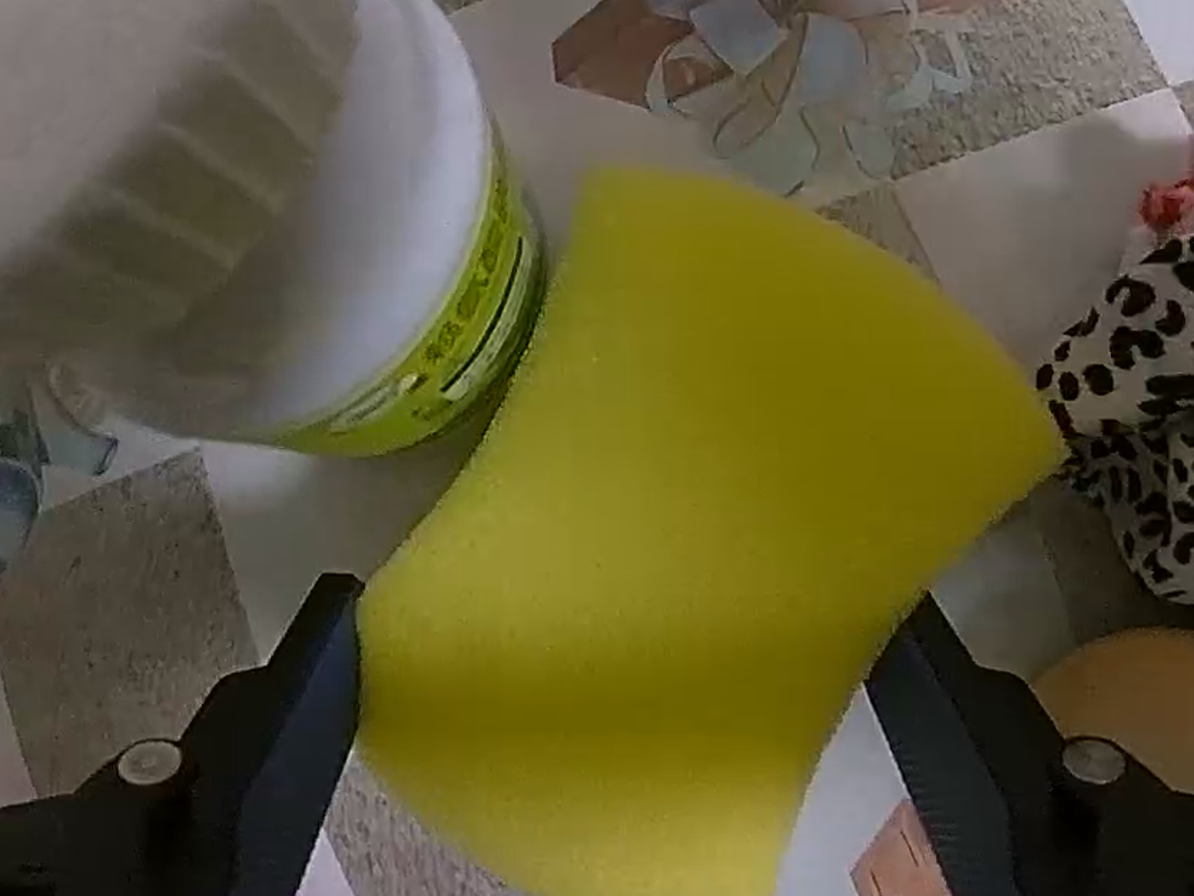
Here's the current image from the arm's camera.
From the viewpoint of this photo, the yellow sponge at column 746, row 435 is 10.8 centimeters away.
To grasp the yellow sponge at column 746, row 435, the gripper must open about 5.7 centimeters.
